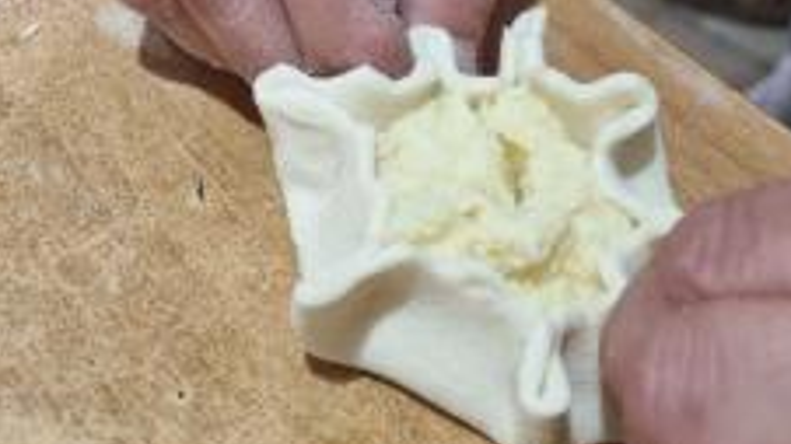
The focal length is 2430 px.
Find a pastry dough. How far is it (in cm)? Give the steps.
Pixel: (470, 228)
Edge pixels: (351, 71), (614, 435)
Span in the image = √((614 - 351)² + (435 - 71)²) = 449 px
Actual span ≈ 6.8 cm
Distance = focal length · actual span / span in the image = 2430 · 6.8 / 449 = 36.8 cm
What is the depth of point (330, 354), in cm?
36.9
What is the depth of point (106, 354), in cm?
37.0
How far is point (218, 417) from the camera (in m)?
0.363
